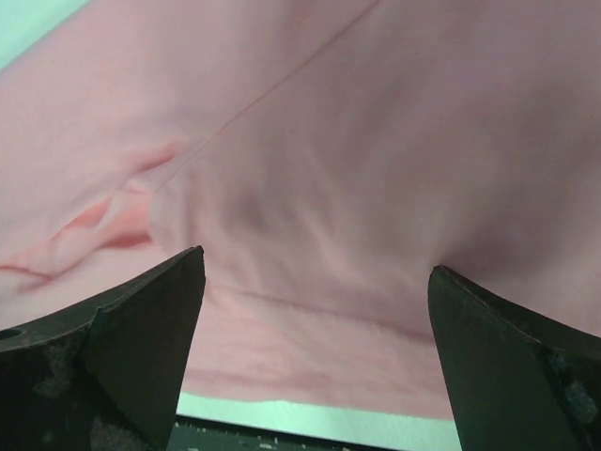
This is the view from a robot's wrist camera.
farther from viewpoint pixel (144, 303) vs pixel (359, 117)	pixel (359, 117)
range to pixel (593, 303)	14 cm
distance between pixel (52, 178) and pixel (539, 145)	24 cm
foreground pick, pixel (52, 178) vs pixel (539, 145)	pixel (539, 145)
